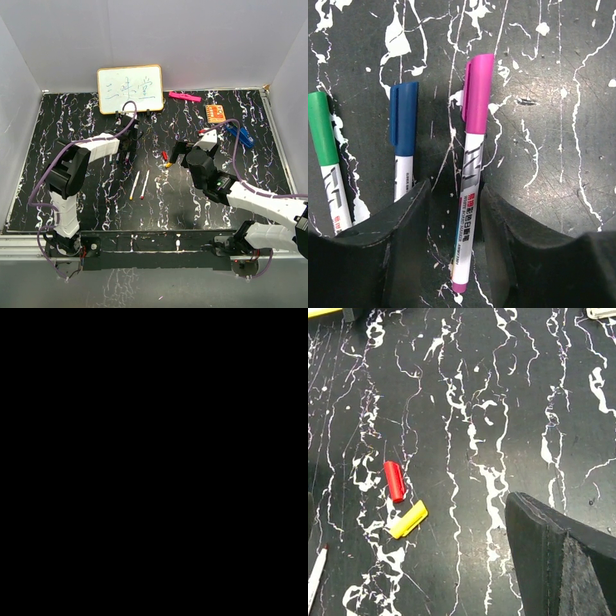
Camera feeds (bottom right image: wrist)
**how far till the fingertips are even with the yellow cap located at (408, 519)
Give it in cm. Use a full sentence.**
To be level with the yellow cap located at (408, 519), the gripper must still advance 7.0 centimeters.

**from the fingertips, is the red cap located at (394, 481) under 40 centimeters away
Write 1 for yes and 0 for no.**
1

